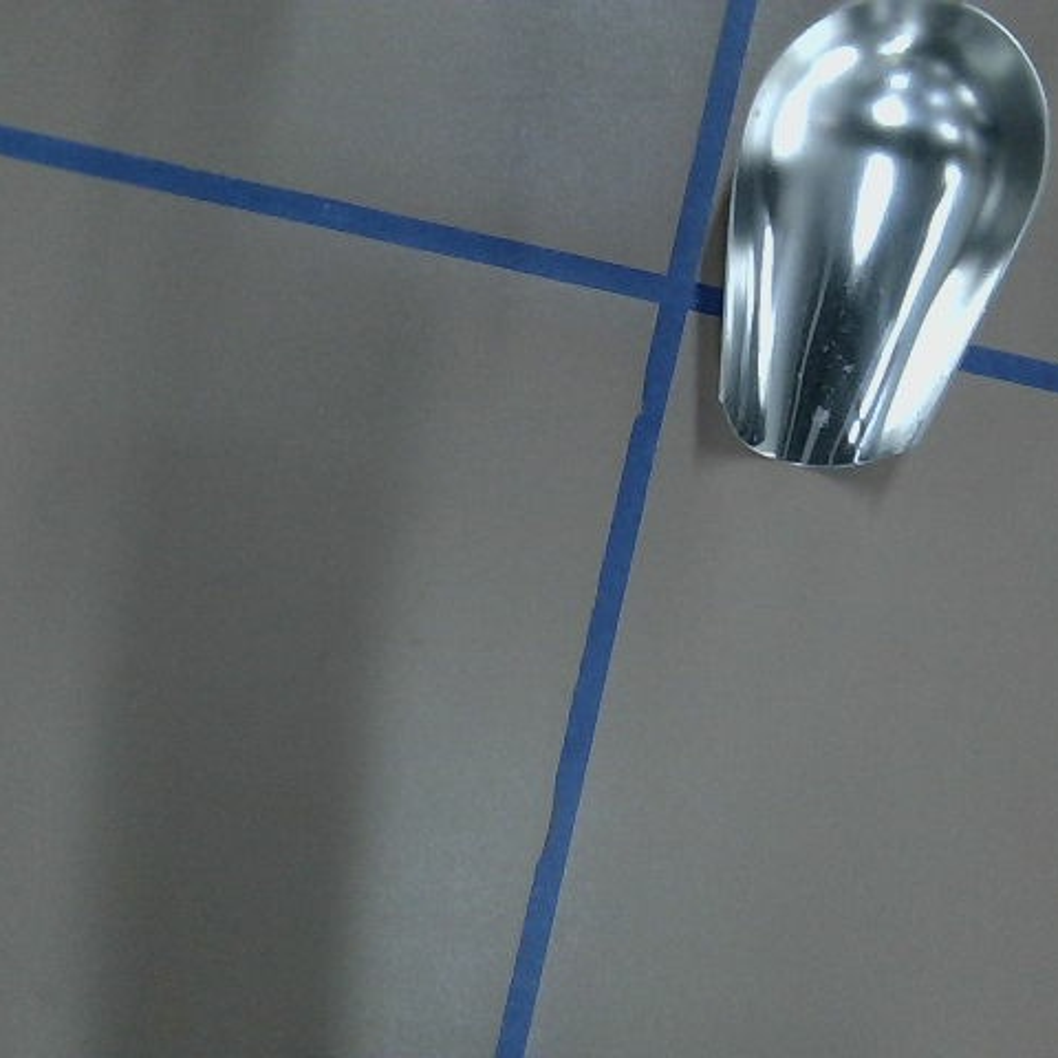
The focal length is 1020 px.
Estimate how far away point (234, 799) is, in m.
0.351
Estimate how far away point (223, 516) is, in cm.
34.8
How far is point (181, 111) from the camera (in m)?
0.342
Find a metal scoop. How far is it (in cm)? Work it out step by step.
Pixel: (880, 232)
Edge pixels: (731, 196), (1009, 266)
Span in the image = √((1009 - 731)² + (266 - 196)²) = 287 px
Physical span ≈ 9.2 cm
Depth = focal length × physical span / span in the image = 1020 × 9.2 / 287 = 32.7 cm
